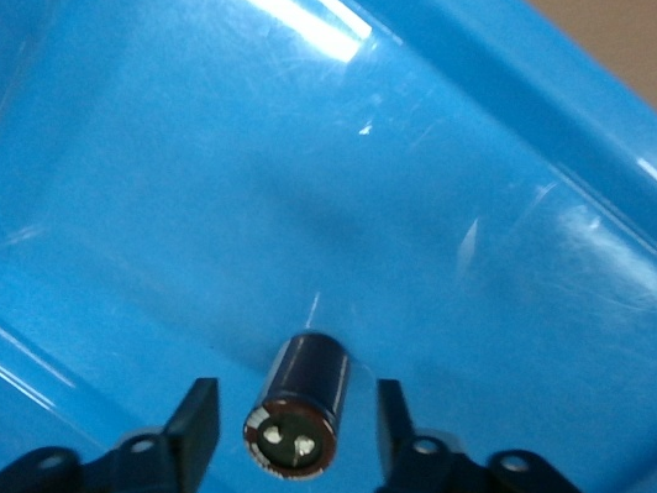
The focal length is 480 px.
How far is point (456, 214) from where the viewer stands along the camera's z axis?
170mm

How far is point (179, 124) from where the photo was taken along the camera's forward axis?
0.173 m

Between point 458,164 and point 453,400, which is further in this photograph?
point 453,400

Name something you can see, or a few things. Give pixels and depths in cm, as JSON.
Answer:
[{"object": "capacitor", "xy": [301, 404], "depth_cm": 15.1}, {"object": "blue tray", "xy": [298, 184], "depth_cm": 17.4}]

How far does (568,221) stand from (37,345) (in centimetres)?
22.4

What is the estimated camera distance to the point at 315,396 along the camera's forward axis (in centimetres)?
15.6

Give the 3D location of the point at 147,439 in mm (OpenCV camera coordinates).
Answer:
(-45, 47, 117)

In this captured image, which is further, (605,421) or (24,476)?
(605,421)

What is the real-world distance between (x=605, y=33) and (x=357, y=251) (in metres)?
0.107

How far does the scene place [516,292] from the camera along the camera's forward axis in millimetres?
176

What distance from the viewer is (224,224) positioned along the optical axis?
0.182 meters

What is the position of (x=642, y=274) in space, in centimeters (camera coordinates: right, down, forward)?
(11.1, 1.0, 16.8)

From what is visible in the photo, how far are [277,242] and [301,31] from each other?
75mm

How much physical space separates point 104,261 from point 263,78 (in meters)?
0.099

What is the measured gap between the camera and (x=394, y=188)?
0.170 m

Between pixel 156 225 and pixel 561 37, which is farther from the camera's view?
pixel 156 225

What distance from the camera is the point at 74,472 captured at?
10.6 cm

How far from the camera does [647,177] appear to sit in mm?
133
